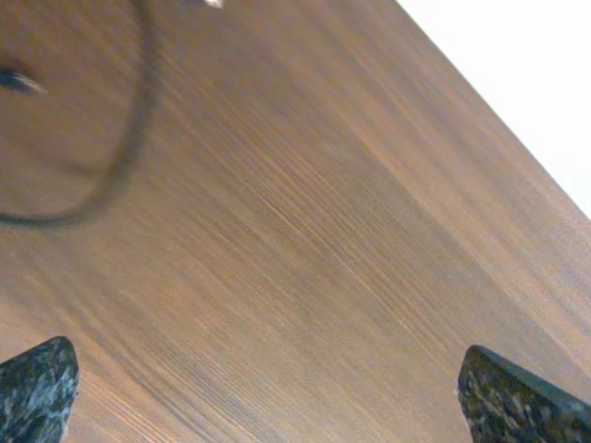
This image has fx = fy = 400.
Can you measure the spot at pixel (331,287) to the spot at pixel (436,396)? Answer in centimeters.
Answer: 14
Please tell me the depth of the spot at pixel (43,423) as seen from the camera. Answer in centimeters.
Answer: 8
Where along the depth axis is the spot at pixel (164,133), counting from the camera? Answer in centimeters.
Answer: 31
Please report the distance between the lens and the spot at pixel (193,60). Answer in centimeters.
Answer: 32
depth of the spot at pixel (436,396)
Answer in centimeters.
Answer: 36
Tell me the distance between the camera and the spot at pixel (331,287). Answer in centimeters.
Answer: 34
